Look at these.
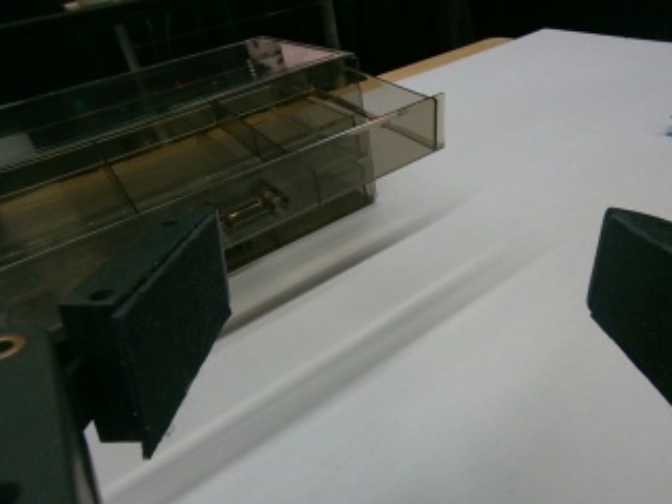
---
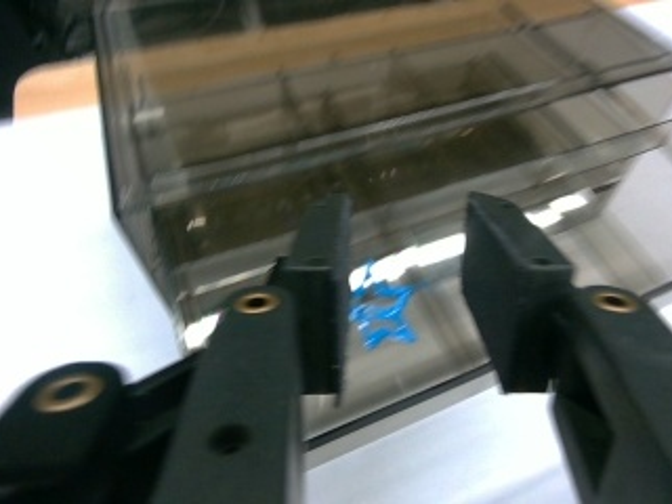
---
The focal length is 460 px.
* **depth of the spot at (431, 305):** 9 inches.
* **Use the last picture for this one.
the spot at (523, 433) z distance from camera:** 8 inches.
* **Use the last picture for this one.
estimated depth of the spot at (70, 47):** 60 inches.
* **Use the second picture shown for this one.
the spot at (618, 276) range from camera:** 10 inches.
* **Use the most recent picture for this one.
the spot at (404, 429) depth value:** 8 inches.
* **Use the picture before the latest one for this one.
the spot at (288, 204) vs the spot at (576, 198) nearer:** The spot at (288, 204).
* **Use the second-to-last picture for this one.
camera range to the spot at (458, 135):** 17 inches.
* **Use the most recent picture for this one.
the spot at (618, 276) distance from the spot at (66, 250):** 12 inches.
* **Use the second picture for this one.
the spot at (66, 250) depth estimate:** 10 inches.
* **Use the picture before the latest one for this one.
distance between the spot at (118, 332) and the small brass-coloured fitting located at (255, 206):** 5 inches.
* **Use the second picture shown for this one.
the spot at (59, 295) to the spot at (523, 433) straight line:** 9 inches.
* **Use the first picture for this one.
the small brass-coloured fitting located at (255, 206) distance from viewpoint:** 8 inches.
